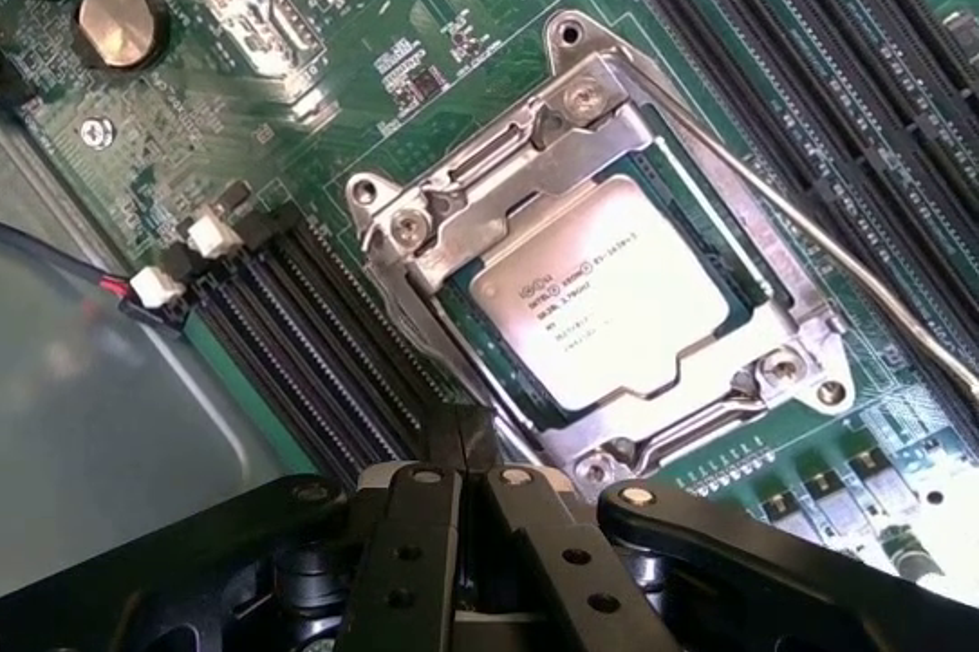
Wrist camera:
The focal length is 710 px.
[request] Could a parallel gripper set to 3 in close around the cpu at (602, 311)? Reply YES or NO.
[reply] YES
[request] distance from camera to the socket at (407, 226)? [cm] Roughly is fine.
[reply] 16 cm
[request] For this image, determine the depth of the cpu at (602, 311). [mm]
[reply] 148 mm
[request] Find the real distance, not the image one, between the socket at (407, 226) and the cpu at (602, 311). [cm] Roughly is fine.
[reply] 5 cm
